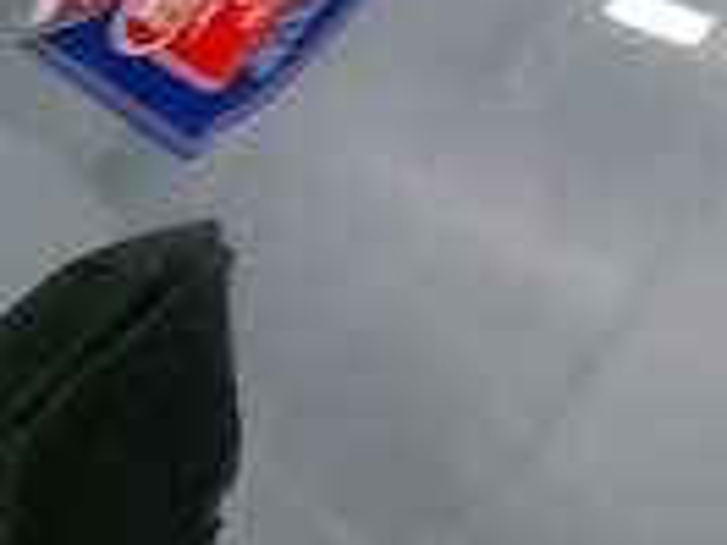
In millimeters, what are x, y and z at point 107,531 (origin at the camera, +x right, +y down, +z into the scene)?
(-15, 16, 77)

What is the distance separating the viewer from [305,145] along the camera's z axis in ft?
0.391

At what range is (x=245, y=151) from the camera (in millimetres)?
123

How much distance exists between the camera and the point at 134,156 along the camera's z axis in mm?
129

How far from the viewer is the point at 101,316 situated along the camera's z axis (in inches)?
3.15

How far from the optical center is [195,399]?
0.087 metres

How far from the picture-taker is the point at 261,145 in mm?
122

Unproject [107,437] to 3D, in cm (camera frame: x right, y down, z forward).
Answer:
(-1.5, 1.0, 7.6)

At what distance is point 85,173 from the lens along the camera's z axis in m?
0.133

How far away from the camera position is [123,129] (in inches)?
5.26

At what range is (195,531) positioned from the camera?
8.9 centimetres
